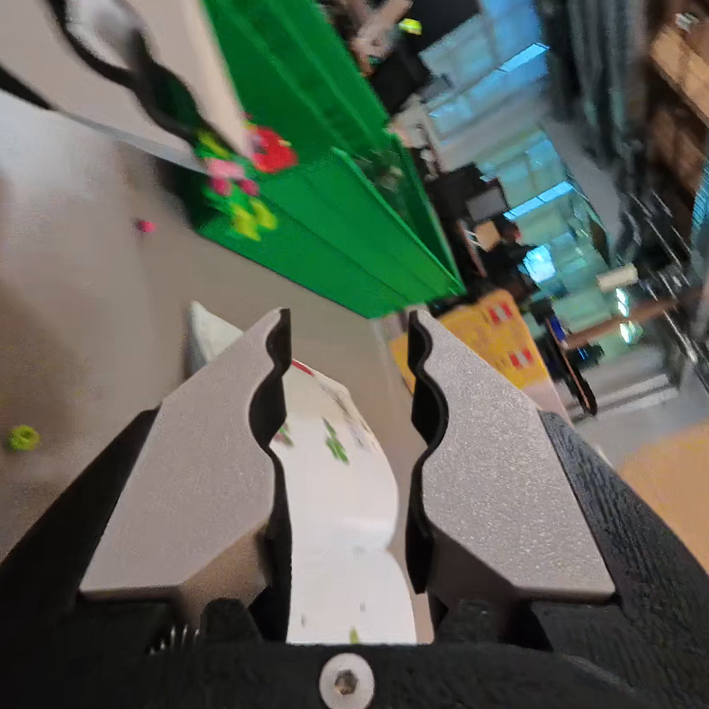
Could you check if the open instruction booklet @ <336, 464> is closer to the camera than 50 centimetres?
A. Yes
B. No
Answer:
A
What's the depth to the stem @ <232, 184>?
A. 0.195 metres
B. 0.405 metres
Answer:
A
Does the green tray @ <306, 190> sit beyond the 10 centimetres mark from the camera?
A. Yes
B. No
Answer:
A
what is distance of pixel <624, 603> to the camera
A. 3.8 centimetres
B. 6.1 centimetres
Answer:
B
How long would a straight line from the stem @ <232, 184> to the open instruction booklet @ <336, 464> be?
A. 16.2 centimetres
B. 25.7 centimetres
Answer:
A
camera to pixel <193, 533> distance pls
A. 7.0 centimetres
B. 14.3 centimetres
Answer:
A
